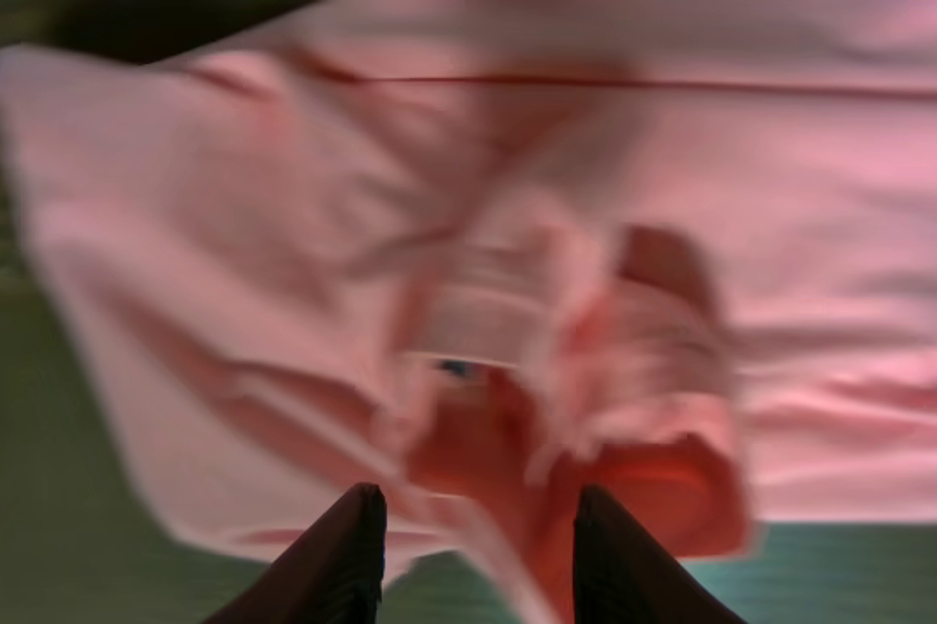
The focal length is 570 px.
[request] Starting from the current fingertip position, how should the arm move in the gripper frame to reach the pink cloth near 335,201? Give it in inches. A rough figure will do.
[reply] Left by 2 inches, up by 1 inch, forward by 4 inches
